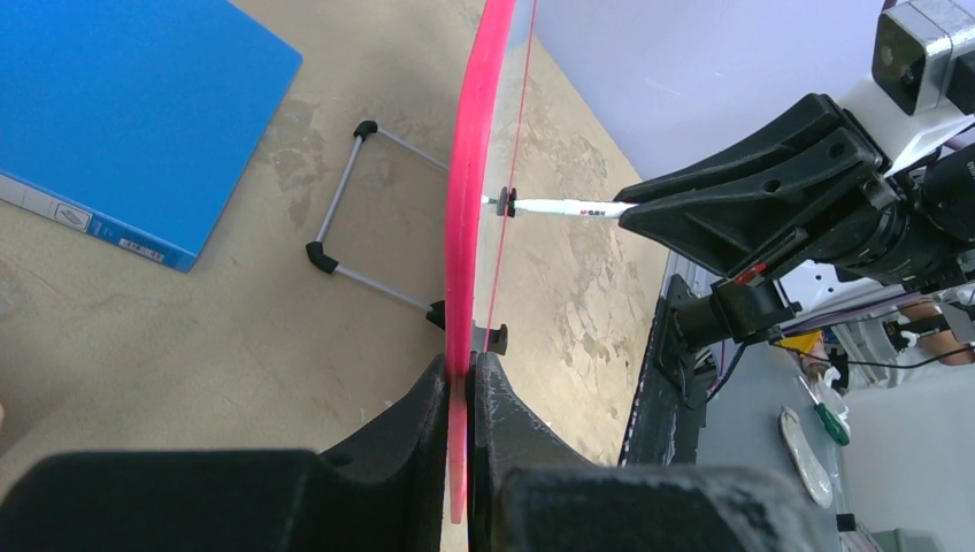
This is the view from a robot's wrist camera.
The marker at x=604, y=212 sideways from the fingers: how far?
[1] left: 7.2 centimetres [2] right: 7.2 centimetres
[2] right: 7.2 centimetres
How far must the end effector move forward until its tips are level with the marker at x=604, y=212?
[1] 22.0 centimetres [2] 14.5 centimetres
[2] 14.5 centimetres
